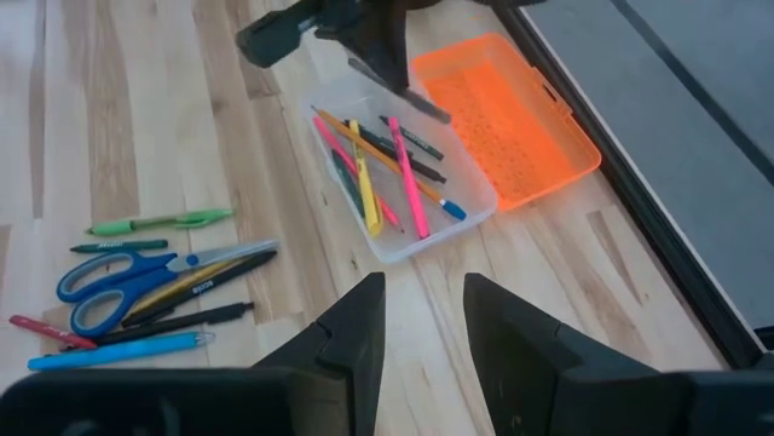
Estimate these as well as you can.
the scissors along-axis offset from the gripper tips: 22.5 centimeters
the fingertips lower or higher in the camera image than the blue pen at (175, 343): higher
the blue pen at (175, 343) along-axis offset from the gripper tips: 18.1 centimeters
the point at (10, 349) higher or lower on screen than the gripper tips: lower
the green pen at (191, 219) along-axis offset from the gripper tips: 26.7 centimeters
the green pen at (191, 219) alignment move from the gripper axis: 20.5 centimeters left, then 7.9 centimeters down
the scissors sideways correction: 22.9 centimeters left
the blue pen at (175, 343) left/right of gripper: left
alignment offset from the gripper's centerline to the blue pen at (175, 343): 19.3 centimeters left, then 16.0 centimeters down
